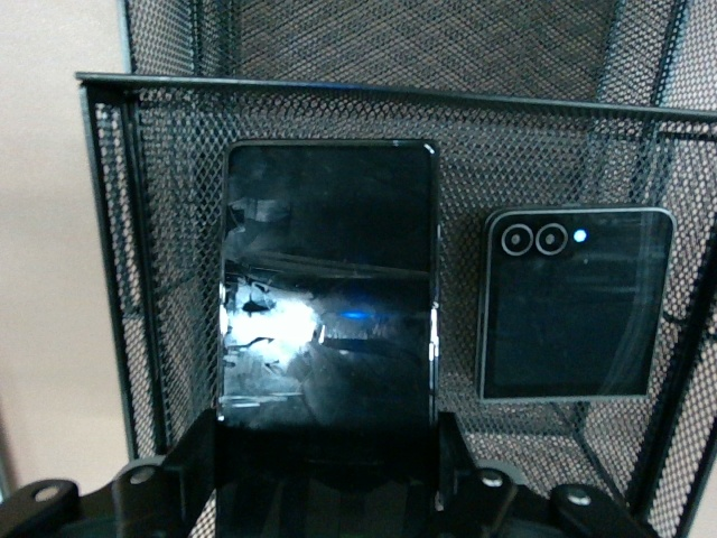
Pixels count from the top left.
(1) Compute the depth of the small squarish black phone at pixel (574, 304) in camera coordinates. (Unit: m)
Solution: 0.173 meters
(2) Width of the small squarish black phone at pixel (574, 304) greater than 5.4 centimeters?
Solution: yes
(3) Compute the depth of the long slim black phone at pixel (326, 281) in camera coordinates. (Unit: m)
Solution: 0.147 meters
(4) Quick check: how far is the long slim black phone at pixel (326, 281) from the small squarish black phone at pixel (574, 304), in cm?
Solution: 10.1 centimeters
